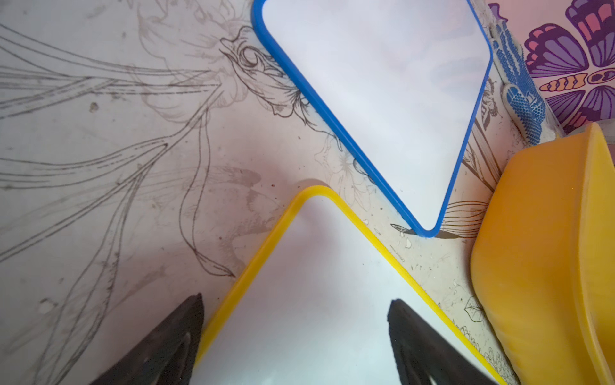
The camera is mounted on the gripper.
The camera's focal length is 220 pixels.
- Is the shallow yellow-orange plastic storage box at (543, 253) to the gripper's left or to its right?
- right
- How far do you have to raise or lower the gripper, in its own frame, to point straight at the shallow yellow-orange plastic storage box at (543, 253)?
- down 2.3 cm
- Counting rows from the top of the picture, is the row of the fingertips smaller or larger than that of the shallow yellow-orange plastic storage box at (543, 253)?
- larger
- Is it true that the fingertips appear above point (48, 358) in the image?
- yes
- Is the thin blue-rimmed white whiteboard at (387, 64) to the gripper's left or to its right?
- right
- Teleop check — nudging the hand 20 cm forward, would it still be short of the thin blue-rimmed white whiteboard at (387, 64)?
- no
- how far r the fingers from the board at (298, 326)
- approximately 2.9 cm
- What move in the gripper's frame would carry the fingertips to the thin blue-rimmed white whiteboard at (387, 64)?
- right 7.6 cm, up 9.3 cm, forward 14.2 cm
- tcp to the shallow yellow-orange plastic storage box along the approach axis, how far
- approximately 5.8 cm
